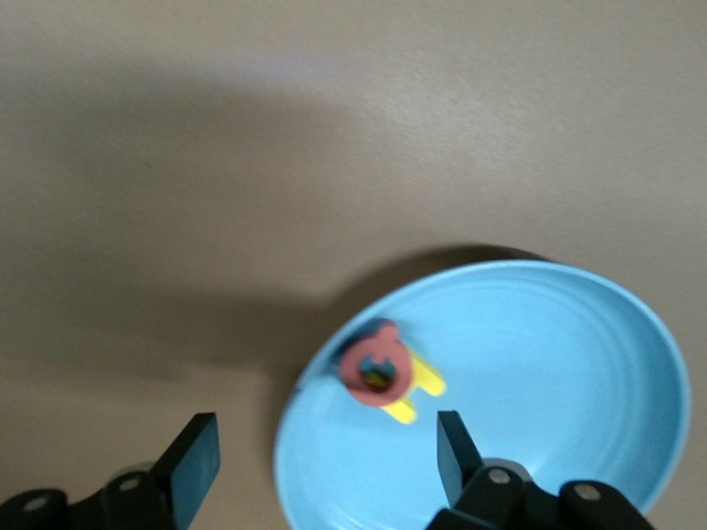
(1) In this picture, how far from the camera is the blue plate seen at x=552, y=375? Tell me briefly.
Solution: I'd estimate 0.214 metres.
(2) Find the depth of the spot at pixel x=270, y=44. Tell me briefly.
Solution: Depth: 0.158 metres.
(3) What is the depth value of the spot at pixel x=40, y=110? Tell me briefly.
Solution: 0.158 metres.
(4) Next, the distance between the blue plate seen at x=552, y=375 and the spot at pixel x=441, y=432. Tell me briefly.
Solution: That's roughly 0.101 metres.
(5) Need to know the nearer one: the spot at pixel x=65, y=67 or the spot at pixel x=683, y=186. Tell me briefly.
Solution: Pretty sure it's the spot at pixel x=65, y=67.
